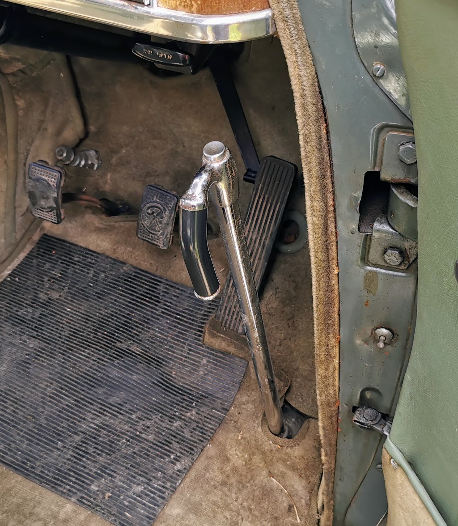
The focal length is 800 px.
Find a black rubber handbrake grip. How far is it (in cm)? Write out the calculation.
Location: (197, 252)
Endpoints: (189, 210), (207, 299)
Size in pixels = √((207 - 189)² + (299 - 210)²) = 91 px
Real size ≈ 8.9 cm
Depth = focal length · real size / size in pixels = 800 · 8.9 / 91 = 78.2 cm
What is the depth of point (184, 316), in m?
1.192
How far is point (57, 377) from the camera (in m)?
1.142
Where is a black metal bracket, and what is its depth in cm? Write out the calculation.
Location: (235, 114)
Endpoints: (215, 53), (254, 181)
Size in pixels = √((254 - 215)² + (181 - 53)²) = 134 px
Real size ≈ 20.5 cm
Depth = focal length · real size / size in pixels = 800 · 20.5 / 134 = 122.4 cm
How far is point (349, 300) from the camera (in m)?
0.825
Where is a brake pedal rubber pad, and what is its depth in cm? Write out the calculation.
Location: (157, 215)
Endpoints: (155, 245), (159, 186)
Size in pixels = √((159 - 155)² + (245 - 186)²) = 59 px
Real size ≈ 9.1 cm
Depth = focal length · real size / size in pixels = 800 · 9.1 / 59 = 123.4 cm
